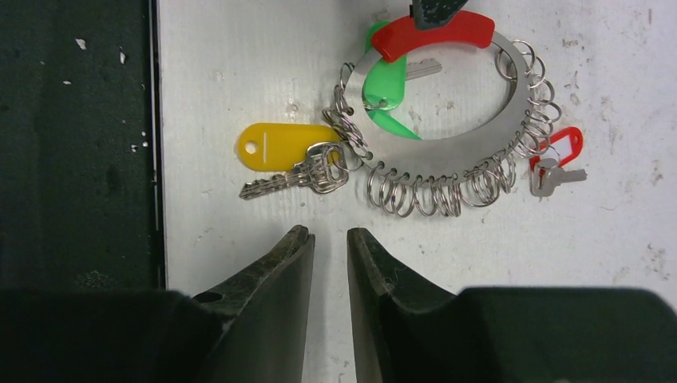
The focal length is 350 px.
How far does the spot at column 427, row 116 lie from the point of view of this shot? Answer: approx. 19.6 centimeters
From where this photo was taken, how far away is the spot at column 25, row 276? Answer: approx. 13.2 centimeters
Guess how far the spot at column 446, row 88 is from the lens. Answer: approx. 20.1 centimeters
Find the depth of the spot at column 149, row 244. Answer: approx. 14.7 centimeters
